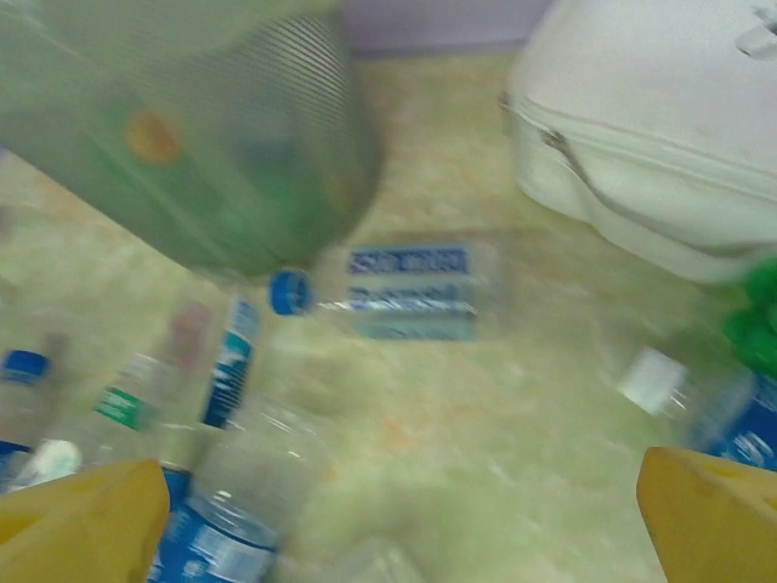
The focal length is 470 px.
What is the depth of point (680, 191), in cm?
25.5
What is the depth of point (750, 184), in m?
0.228
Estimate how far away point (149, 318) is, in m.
0.406
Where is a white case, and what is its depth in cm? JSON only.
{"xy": [644, 102], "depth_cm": 25.8}
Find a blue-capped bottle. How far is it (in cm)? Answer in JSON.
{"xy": [430, 290], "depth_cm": 28.4}
